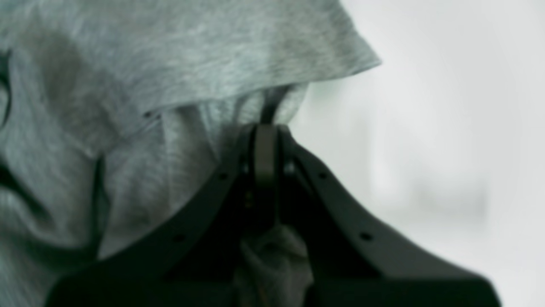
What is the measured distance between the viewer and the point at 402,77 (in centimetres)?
15.9

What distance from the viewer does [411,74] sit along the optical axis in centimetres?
15.9

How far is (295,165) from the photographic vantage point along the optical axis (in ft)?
0.312

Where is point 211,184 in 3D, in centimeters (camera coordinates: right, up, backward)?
(-2.1, -1.1, -8.1)

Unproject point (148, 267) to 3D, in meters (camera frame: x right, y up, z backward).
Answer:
(-0.027, -0.024, -0.050)

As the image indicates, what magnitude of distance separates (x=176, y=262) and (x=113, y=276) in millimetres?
12

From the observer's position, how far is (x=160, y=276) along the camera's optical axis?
4.8 centimetres

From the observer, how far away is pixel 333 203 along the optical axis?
7.1cm

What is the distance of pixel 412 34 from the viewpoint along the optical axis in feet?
0.534

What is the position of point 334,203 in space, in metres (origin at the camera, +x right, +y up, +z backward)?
(0.019, -0.015, -0.071)

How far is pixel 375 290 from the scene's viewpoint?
0.124ft

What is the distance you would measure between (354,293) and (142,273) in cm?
4.2

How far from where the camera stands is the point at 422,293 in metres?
0.037

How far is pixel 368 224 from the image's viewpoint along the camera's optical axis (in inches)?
2.47
